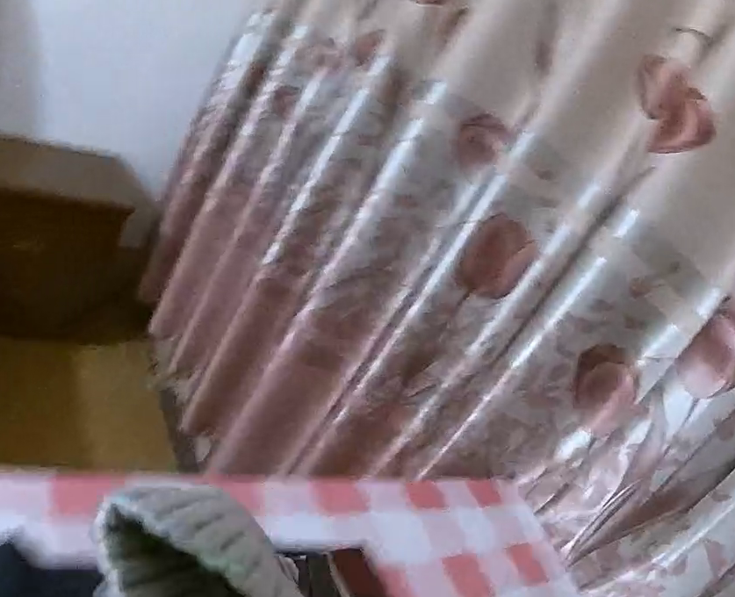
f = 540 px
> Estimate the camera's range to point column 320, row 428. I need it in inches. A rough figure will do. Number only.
34
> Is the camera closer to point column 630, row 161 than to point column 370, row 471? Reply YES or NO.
YES
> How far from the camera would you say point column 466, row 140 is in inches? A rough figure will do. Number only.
29
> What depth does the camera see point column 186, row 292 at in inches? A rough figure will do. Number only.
53
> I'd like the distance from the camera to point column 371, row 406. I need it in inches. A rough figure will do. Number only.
32
